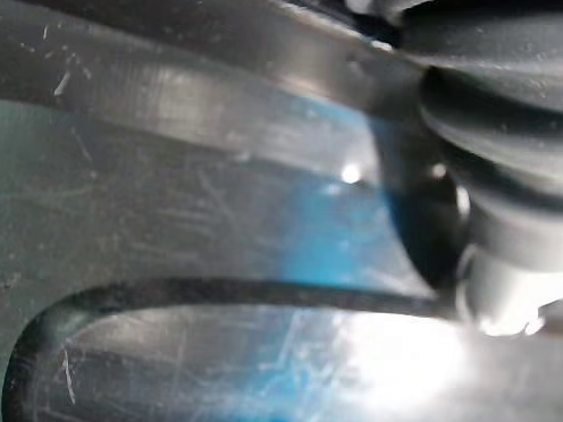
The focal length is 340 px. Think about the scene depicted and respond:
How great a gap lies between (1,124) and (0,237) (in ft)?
0.10

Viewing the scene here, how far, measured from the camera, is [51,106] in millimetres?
95

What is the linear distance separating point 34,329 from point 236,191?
0.07m

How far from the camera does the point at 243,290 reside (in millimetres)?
104

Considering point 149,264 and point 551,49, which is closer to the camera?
point 551,49

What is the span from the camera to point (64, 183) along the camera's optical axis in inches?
3.83

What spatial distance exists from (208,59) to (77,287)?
0.234 feet

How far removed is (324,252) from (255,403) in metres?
0.06

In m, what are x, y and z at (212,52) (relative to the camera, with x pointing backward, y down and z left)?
(-0.093, -0.040, 0.017)

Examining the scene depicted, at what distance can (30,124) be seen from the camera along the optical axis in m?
0.10

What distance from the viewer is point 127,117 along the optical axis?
0.10m

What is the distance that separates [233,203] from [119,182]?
0.03m

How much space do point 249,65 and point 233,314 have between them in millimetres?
70

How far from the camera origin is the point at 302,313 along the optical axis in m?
0.11

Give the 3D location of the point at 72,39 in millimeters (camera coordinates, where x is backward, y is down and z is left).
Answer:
(-91, -40, 49)

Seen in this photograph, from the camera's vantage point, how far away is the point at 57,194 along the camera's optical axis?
98mm

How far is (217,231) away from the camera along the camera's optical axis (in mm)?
101

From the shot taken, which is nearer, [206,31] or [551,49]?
[551,49]

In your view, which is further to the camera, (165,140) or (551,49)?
(165,140)

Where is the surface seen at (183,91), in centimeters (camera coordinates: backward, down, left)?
(-9.5, -3.1, 2.5)

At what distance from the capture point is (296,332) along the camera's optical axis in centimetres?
10.8
